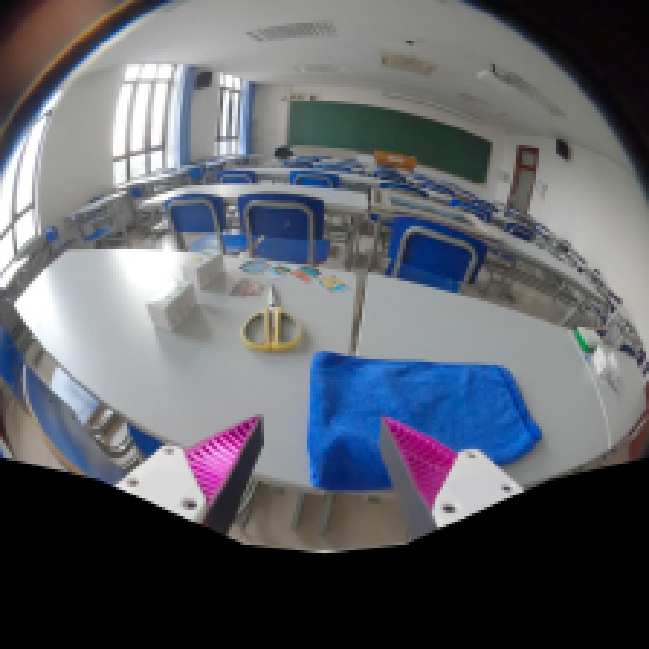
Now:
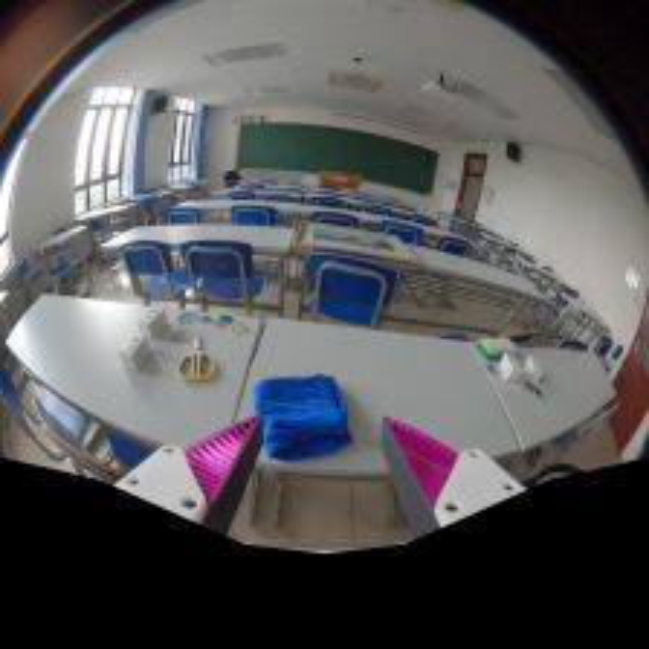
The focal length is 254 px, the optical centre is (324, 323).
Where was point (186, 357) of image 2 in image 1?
[256, 316]
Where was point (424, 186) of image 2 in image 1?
[477, 175]
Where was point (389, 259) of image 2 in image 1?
[473, 233]
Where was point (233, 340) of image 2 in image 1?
[324, 296]
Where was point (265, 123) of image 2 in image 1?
[315, 101]
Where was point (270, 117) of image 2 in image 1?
[321, 96]
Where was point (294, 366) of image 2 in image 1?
[416, 337]
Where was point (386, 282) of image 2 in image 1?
[476, 255]
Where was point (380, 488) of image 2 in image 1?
hidden
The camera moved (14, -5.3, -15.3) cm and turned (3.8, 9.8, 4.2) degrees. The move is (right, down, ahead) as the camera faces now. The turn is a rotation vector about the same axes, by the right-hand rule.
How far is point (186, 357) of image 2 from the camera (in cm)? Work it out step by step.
In image 1: (256, 316)
Lens distortion: too large to triangulate
Depth by eye ≈ 48.9 cm
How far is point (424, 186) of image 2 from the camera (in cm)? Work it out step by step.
In image 1: (477, 175)
Lens distortion: too large to triangulate
Depth by eye ≈ 636.0 cm
